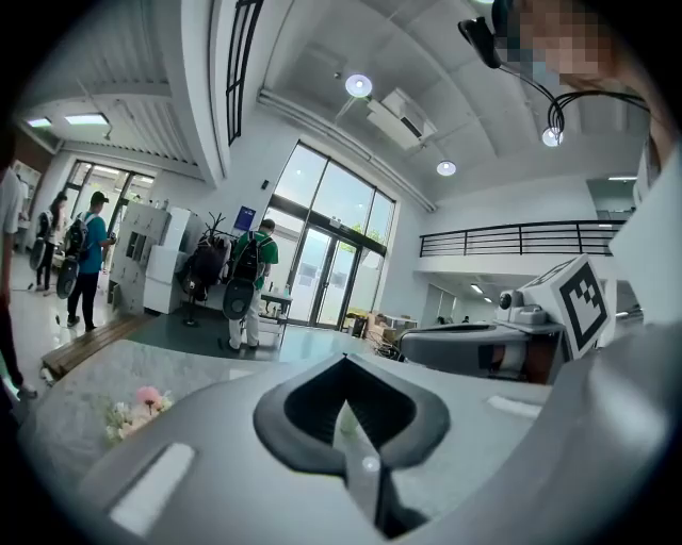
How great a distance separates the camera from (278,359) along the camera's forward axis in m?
1.92

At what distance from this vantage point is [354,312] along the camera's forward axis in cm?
422.0

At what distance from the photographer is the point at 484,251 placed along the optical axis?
3434 mm

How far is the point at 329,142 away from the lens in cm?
343.1

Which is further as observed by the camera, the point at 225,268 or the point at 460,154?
the point at 460,154

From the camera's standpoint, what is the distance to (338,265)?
13.306 feet

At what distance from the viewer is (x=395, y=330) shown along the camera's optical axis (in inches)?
148.24

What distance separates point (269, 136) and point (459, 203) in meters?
5.62

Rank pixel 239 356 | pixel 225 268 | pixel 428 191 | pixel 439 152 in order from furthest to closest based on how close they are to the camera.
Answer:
pixel 428 191 → pixel 439 152 → pixel 225 268 → pixel 239 356

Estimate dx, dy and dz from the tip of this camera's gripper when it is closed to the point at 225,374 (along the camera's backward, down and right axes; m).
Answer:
(-0.299, 0.272, -0.393)

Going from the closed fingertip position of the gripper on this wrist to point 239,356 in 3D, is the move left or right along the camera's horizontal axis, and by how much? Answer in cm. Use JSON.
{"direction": "left", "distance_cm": 125.8}

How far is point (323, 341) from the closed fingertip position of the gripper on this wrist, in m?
3.29

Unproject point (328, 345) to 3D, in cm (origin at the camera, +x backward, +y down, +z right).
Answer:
(-296.4, 136.1, -27.3)

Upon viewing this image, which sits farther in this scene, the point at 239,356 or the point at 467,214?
the point at 467,214

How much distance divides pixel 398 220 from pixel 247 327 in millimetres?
4655

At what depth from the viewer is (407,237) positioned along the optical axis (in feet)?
15.95

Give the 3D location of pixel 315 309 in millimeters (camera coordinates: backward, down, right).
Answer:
(-3779, 816, -644)

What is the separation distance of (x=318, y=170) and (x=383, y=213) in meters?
2.28

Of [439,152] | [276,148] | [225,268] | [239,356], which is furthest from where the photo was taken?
[439,152]

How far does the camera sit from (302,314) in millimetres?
3647

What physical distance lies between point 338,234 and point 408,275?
2635 millimetres

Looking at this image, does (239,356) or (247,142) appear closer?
(239,356)

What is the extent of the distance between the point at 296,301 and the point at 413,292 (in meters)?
3.76

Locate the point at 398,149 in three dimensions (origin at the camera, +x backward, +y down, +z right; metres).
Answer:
(-4.112, -3.920, 1.711)

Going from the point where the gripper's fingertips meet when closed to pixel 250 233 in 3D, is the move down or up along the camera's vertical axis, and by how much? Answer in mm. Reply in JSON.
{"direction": "up", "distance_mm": 550}

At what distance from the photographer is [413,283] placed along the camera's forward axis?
5.09m

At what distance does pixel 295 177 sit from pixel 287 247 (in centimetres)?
170.3
